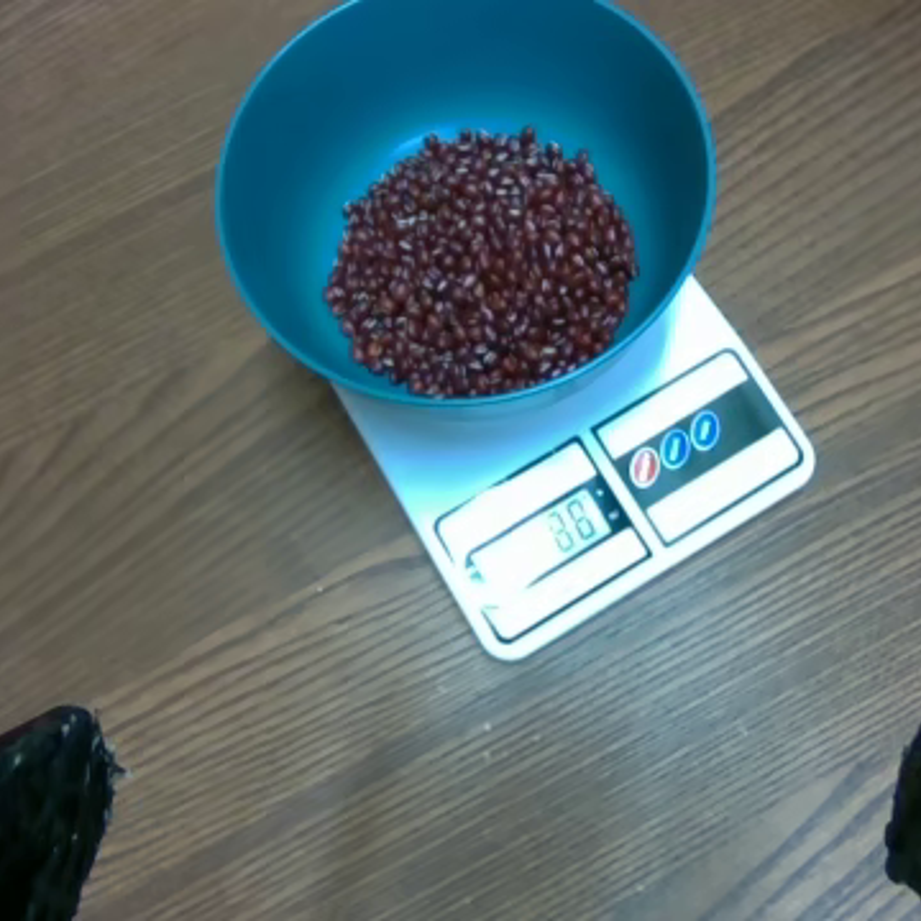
the blue bowl at (400, 72) ahead of fingertips along the tool axis (cm)	28.8
remaining gripper advance to the white scale at (571, 495) (cm)	21.8
Gripper-view vertical move to the blue bowl at (400, 72)	up
left or right from the gripper to the blue bowl at (400, 72)	left
TCP lateral offset to the white scale at (571, 495) (cm)	2.3 right
